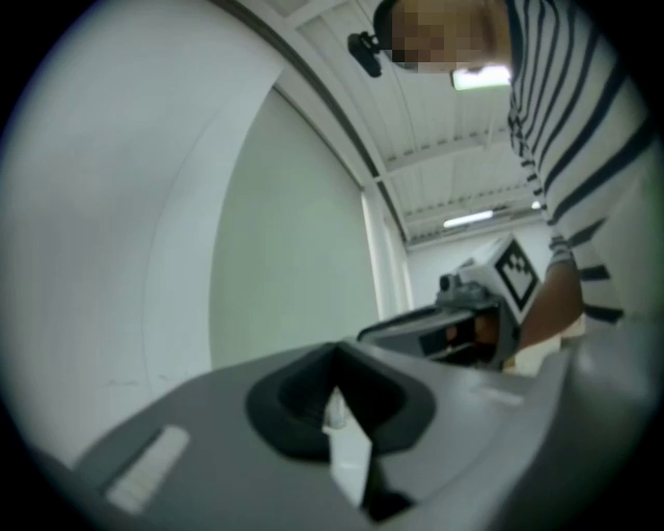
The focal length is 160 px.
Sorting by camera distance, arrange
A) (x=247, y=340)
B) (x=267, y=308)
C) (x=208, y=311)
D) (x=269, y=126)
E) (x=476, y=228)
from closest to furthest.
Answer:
(x=208, y=311)
(x=247, y=340)
(x=267, y=308)
(x=269, y=126)
(x=476, y=228)

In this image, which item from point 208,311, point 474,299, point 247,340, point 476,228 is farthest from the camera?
point 476,228

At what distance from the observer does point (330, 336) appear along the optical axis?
691 mm

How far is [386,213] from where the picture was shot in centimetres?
254.5

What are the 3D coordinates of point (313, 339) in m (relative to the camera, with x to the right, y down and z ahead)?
(-0.081, 0.301, 0.584)

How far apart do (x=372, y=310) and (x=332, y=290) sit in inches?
28.14

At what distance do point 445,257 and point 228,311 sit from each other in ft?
16.20

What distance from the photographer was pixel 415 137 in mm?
1412

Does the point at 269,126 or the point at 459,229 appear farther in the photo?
the point at 459,229

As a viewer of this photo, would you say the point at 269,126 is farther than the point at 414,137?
No

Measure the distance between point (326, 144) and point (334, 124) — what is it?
0.666 feet

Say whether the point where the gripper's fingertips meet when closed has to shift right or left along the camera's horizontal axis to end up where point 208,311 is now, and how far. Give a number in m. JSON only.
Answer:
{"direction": "left", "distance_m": 0.188}

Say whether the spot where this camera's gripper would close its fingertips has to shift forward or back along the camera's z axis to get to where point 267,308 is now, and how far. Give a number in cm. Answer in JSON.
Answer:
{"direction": "forward", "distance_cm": 32.8}

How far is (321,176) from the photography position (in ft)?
3.28

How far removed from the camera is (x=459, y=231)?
3.61m

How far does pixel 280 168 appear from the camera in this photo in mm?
638

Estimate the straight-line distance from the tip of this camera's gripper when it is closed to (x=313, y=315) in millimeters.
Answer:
545

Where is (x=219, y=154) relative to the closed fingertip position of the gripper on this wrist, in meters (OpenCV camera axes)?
(-0.235, -0.273, 0.120)

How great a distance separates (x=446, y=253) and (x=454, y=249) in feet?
0.92

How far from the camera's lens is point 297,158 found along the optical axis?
0.78 m

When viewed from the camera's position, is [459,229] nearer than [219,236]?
No

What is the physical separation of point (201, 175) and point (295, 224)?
458mm

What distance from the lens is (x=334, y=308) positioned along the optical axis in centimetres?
78.1

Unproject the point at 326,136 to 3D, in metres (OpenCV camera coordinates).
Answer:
(-0.068, -1.110, 1.130)

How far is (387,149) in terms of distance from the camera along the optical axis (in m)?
1.61

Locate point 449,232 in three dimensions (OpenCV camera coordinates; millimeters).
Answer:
(3245, -887, 3767)

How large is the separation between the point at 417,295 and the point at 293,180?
429.5cm
